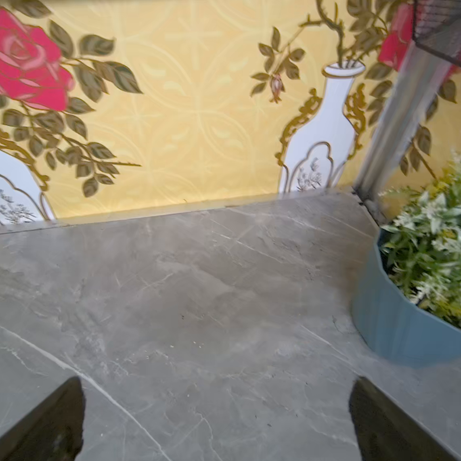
Operator check: the potted plant at (445, 286) left or right of TCP? Reply in plain English.
Answer:
I'd say right.
What forward advance puts the fingertips level with the potted plant at (445, 286)? Reply in plain English.
Answer:
4.6 inches from the fingertips.
